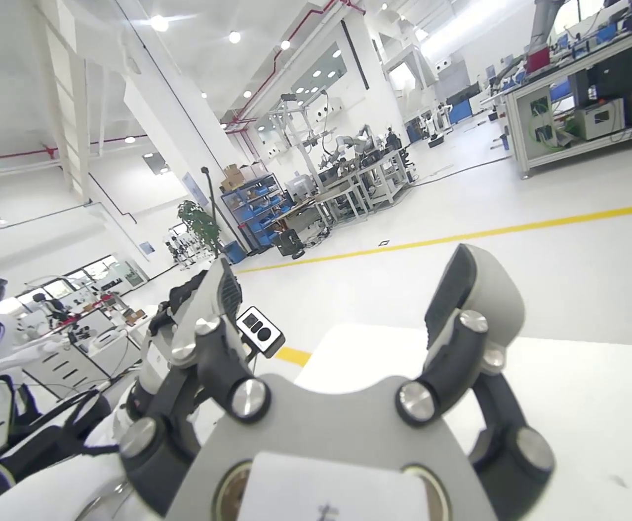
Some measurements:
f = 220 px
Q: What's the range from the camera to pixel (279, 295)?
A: 280cm
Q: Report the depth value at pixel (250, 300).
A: 304cm
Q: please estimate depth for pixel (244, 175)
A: 460cm
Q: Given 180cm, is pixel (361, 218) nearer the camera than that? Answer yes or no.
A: no
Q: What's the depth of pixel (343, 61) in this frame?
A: 581cm
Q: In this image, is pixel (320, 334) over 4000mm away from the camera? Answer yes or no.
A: no
